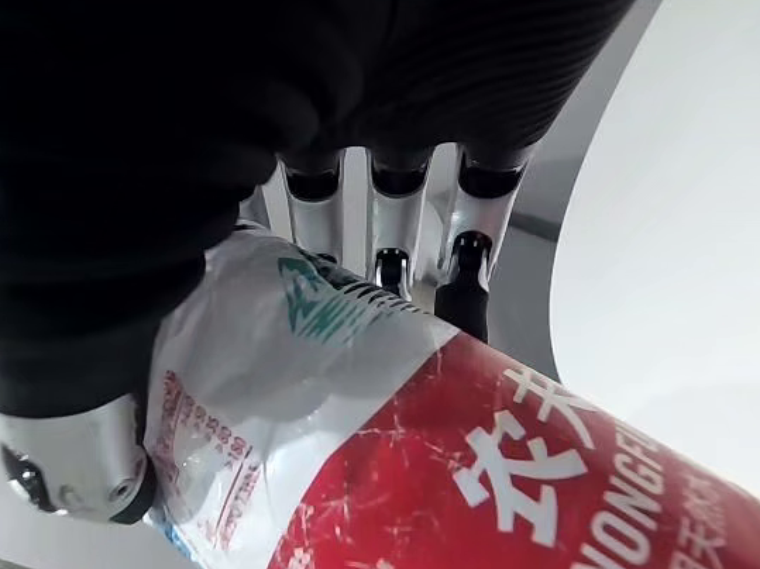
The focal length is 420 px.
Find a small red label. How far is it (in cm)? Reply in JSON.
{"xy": [494, 521], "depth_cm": 6.4}
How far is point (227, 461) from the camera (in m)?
0.081
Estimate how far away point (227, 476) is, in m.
0.080
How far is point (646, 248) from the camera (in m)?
0.306
